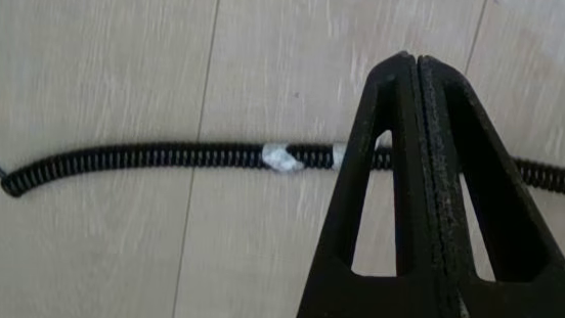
- true distance the surface at [375, 238] to the surface at [64, 220]: 28.6 cm
- true distance the surface at [269, 190] to the surface at [57, 293]: 23.9 cm
- true distance the surface at [324, 157] to the surface at [437, 36]: 13.8 cm
- the surface at [283, 8] z-depth: 53.3 cm
- the surface at [269, 190] distance from viewpoint: 59.9 cm
- the surface at [375, 238] z-depth: 57.4 cm
- the surface at [57, 293] z distance from camera: 67.5 cm
- the surface at [64, 220]/the surface at [437, 36] closer to camera: the surface at [437, 36]
